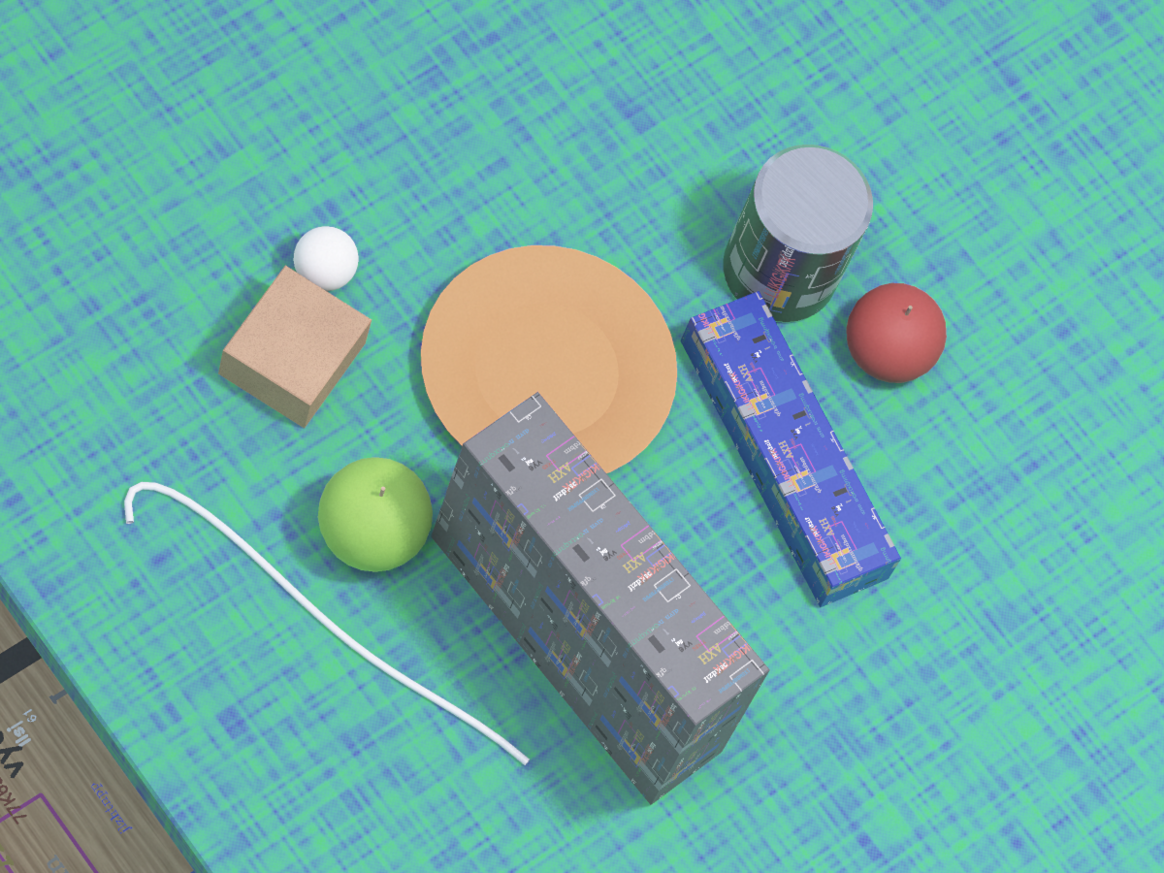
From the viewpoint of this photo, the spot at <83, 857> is 3.36 m away.
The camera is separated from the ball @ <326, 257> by 2.62 m.
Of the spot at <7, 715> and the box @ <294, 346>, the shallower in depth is the box @ <294, 346>.
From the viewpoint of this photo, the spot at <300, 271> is 2.63 m away.
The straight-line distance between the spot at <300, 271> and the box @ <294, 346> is 0.06 m.
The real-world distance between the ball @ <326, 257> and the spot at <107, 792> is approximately 0.89 m.
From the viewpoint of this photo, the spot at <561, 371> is 2.65 m away.
